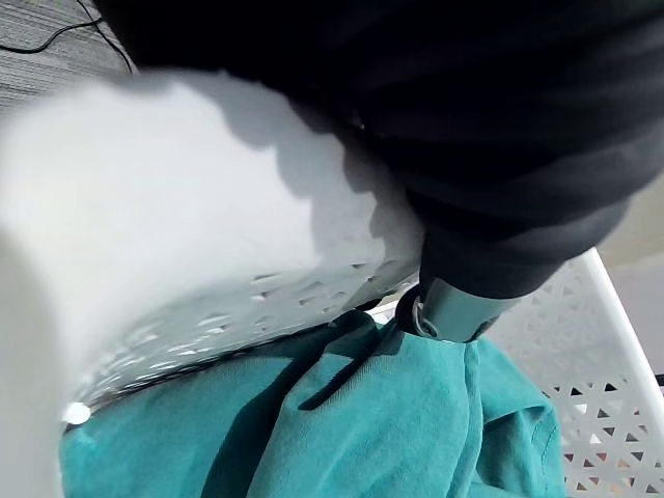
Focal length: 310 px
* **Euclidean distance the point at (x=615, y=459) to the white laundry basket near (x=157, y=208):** 25.5 centimetres
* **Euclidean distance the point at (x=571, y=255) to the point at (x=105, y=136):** 8.0 centimetres
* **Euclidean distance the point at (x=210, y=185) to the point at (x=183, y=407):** 8.4 centimetres
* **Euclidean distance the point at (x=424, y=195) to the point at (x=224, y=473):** 9.9 centimetres
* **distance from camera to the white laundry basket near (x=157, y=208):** 4.6 centimetres
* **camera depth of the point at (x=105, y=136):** 4.3 centimetres
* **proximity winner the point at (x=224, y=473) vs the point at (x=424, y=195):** the point at (x=424, y=195)
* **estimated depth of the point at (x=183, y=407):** 10.1 centimetres
